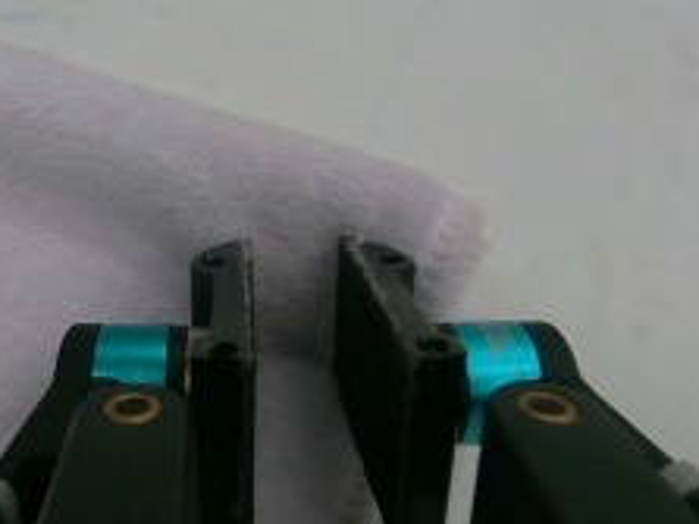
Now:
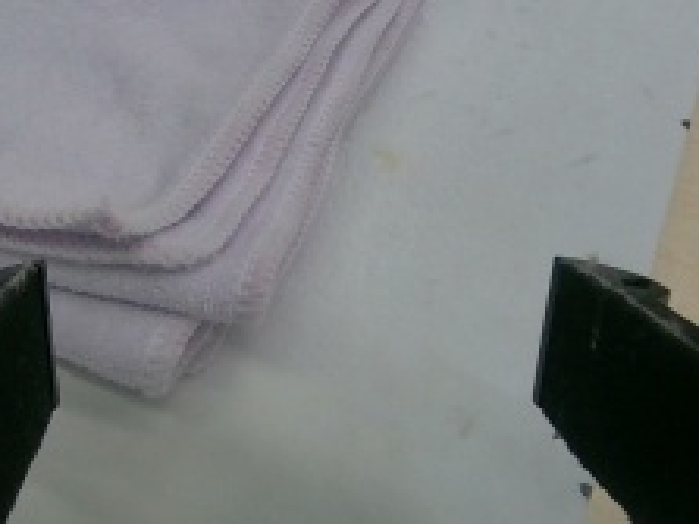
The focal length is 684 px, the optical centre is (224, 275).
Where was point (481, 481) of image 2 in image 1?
out of view
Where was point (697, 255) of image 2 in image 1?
out of view
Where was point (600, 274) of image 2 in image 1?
on the gripper
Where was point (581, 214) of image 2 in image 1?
out of view
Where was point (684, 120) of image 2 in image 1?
out of view
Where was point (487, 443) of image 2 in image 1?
out of view
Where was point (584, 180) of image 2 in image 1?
out of view
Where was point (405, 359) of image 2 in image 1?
out of view
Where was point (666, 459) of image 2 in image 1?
on the gripper
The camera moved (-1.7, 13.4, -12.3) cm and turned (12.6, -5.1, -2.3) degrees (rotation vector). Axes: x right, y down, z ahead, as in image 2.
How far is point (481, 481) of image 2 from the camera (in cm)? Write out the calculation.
Match in image 1: out of view, so can't triangulate
Depth by eye ≈ 13.5 cm
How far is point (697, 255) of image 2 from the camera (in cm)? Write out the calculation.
Match in image 1: out of view, so can't triangulate
Depth by eye ≈ 19.1 cm
